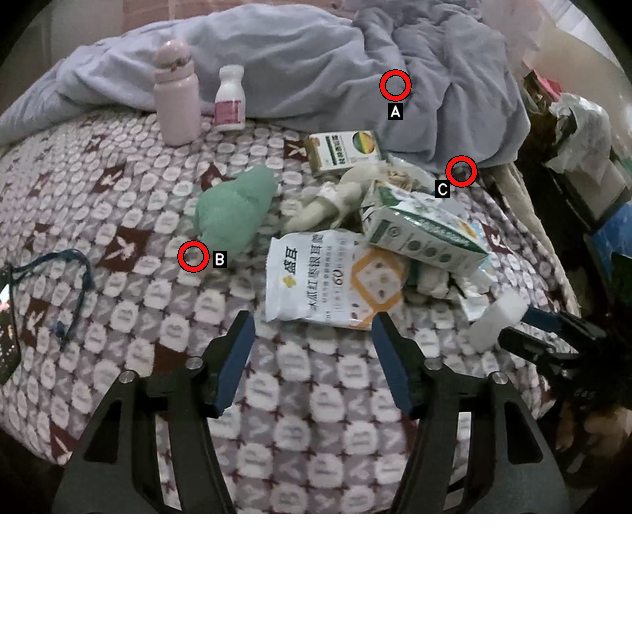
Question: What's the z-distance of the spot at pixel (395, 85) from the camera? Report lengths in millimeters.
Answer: 261 mm

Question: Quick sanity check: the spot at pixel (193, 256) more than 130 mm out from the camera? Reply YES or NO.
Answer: YES

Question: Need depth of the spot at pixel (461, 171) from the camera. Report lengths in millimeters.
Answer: 334 mm

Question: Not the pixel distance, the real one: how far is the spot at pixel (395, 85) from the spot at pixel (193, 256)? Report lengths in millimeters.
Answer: 331 mm

